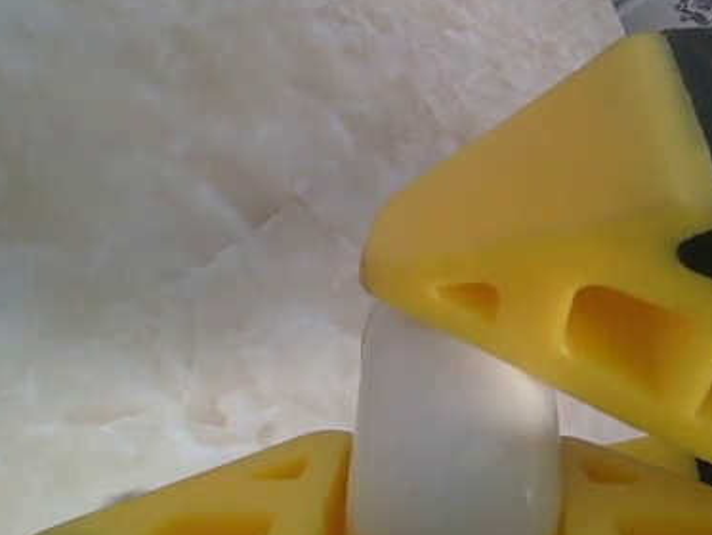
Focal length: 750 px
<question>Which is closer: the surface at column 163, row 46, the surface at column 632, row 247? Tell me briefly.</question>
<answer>The surface at column 632, row 247, it seems.</answer>
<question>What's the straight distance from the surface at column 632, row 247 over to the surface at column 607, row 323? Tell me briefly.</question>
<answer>Looks like 1.4cm.</answer>
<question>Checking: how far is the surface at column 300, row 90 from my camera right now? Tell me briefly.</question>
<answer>Roughly 33.6cm from the viewpoint.</answer>
